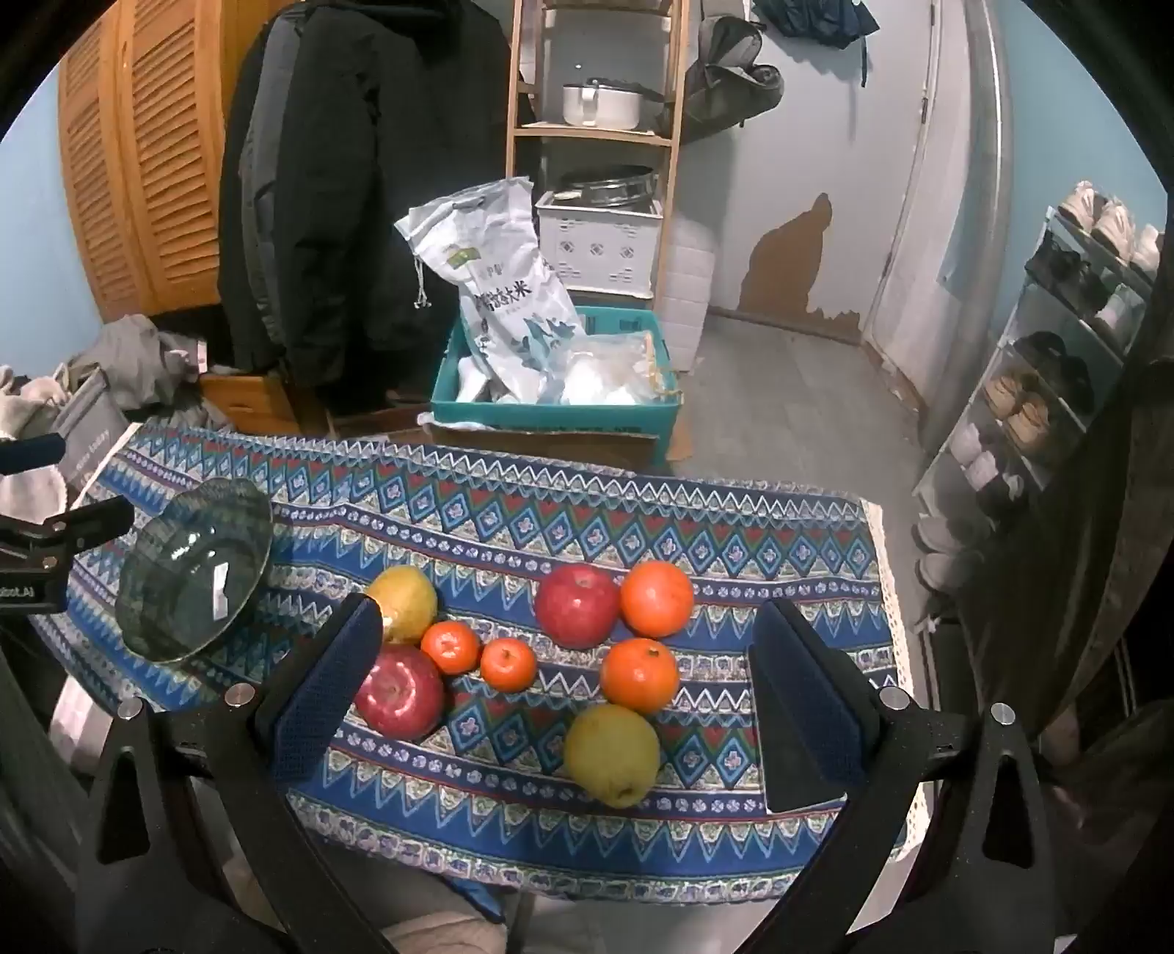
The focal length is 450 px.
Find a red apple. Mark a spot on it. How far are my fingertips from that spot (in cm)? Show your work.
Where the fingertips would meet: pixel (571, 600), depth ≈ 12.9 cm
Red apple: pixel (577, 607), depth ≈ 34.1 cm
Ahead = object depth − fingertip depth = 34.1 − 12.9 = 21.2 cm
Right of the fingertips ≈ 0.6 cm
Down from the fingertips ≈ 6.6 cm
Total distance = √(ahead² + right² + down²) = √(21.2² + 0.6² + 6.6²) = 22.2 cm
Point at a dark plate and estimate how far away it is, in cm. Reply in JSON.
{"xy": [193, 568], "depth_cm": 38.8}
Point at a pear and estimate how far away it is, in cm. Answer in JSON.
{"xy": [609, 750], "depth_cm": 25.6}
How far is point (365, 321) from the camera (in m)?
0.71
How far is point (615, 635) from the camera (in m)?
0.38
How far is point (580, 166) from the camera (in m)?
0.87
